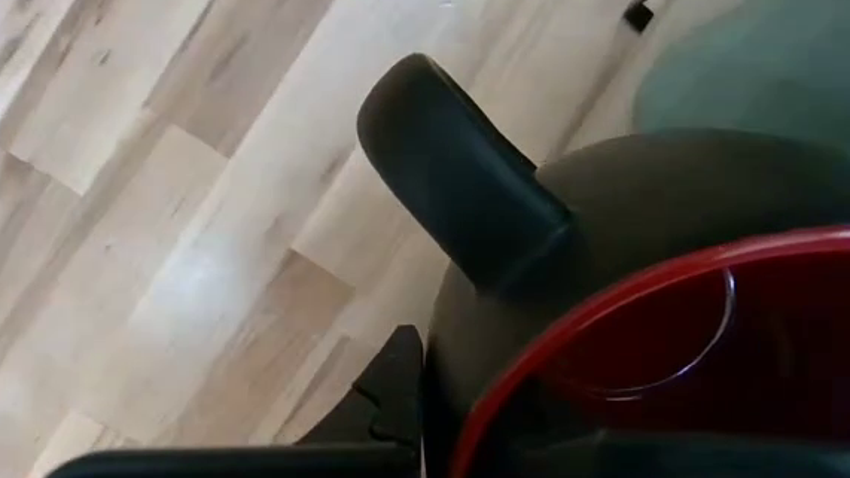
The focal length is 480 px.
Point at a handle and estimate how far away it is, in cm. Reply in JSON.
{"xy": [457, 173], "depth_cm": 8.0}
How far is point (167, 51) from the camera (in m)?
0.21
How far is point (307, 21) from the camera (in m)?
0.22
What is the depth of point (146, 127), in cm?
21.4
